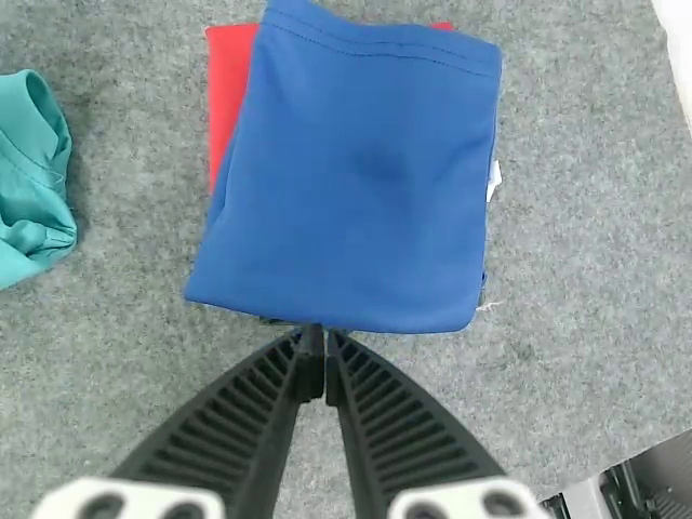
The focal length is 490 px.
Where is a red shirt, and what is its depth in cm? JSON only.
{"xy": [225, 97], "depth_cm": 27.8}
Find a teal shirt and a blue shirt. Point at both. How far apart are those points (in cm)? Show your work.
Teal shirt: pixel (27, 184), depth: about 24.6 cm
Blue shirt: pixel (357, 174), depth: about 25.4 cm
Difference in the image plane: about 16.6 cm
Depth difference = 25.4 - 24.6 = 0.8 cm
Distance = sqrt(difference in the image plane^2 + depth difference^2) = sqrt(16.6^2 + 0.8^2) = 16.6 cm
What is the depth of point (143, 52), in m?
0.291
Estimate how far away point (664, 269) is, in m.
0.379
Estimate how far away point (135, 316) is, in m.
0.284
